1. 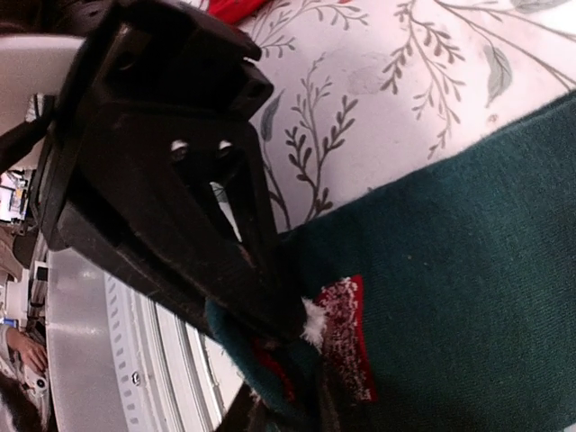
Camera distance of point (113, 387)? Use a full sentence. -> By my estimate, point (113, 387) is 20.0 centimeters from the camera.
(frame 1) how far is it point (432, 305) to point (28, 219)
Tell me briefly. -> From point (432, 305) to point (28, 219) it is 314.0 centimeters.
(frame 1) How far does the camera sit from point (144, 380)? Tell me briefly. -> Along the camera's viewing axis, point (144, 380) is 16.9 centimeters out.
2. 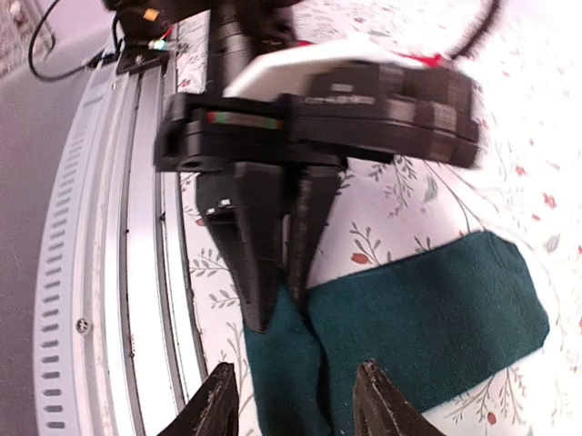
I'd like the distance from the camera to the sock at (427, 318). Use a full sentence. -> By my estimate, the sock at (427, 318) is 15.1 centimeters from the camera.
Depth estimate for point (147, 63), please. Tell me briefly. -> Point (147, 63) appears at a camera distance of 31.5 centimeters.
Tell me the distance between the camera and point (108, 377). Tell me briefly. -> The distance from the camera to point (108, 377) is 14.3 centimeters.
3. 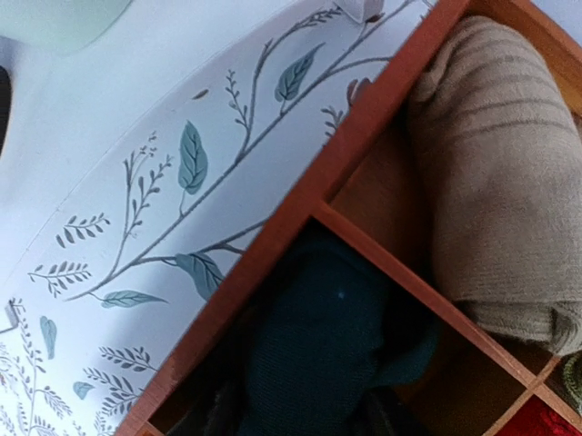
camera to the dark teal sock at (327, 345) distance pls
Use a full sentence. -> In camera coordinates, the dark teal sock at (327, 345) has a depth of 7.1 centimeters.
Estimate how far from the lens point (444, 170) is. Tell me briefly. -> From the lens, point (444, 170) is about 7.6 centimeters away.
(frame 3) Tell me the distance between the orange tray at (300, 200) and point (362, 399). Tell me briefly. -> The orange tray at (300, 200) and point (362, 399) are 5.4 centimeters apart.
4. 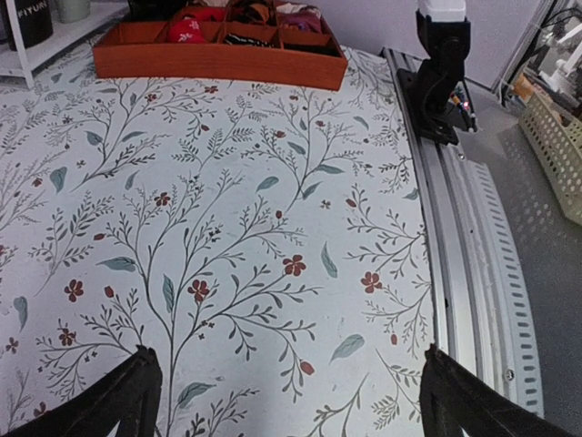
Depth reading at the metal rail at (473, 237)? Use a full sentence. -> By my estimate, the metal rail at (473, 237) is 28.3 centimeters from the camera.
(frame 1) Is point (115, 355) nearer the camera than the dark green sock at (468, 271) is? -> no
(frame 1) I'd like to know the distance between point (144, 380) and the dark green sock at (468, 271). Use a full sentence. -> A straight line from point (144, 380) to the dark green sock at (468, 271) would be 19.9 centimeters long.
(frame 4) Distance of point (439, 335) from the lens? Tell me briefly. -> Point (439, 335) sits 21.5 centimeters from the camera.
